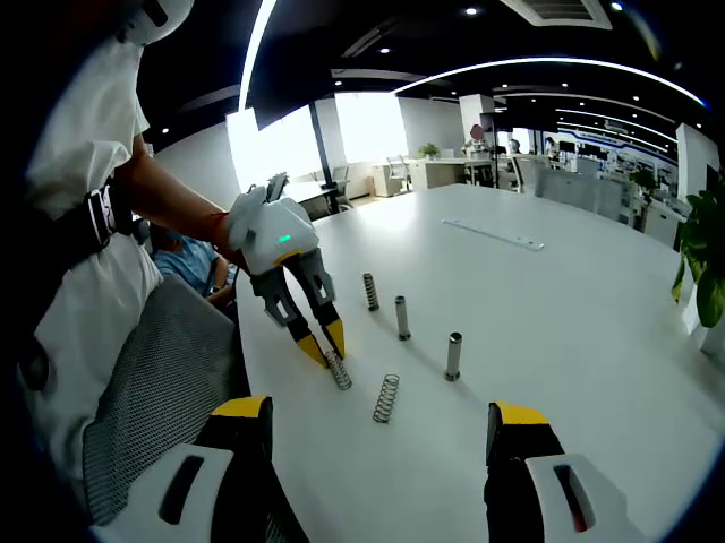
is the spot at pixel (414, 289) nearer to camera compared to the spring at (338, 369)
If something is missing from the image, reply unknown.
no
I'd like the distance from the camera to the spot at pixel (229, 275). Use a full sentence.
The scene depth at the spot at pixel (229, 275) is 100.2 centimetres.
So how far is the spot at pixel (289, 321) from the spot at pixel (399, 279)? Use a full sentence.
distance from the spot at pixel (289, 321) to the spot at pixel (399, 279) is roughly 22.0 centimetres
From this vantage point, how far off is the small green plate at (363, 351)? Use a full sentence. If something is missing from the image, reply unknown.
unknown
